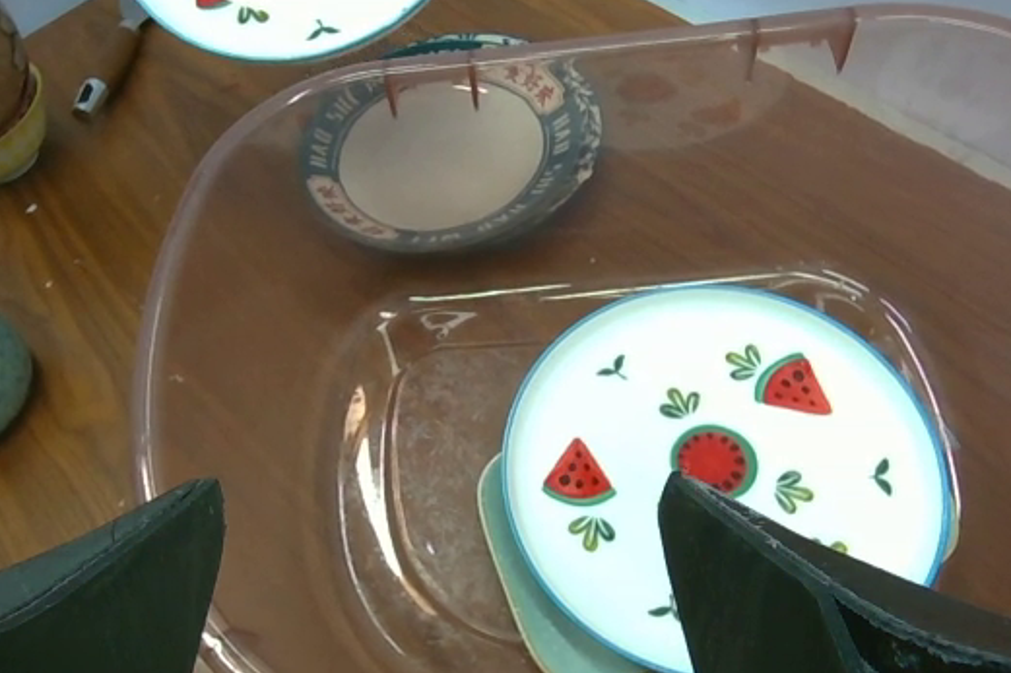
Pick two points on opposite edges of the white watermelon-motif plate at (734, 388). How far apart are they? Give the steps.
Actual span ≈ 20.6 cm
Edge pixels: (521, 545), (907, 387)
Apparent span = √((907 − 521)² + (545 − 387)²) = 417 px
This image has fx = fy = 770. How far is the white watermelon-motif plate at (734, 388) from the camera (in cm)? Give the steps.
Depth = focal length × actual span / apparent span = 770 × 20.6 / 417 = 38.0 cm
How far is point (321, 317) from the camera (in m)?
0.507
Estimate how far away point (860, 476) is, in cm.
36.4
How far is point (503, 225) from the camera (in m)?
0.486
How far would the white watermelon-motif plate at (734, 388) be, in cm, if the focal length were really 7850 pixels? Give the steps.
Depth = focal length × actual span / apparent span = 7850 × 20.6 / 417 = 387.8 cm
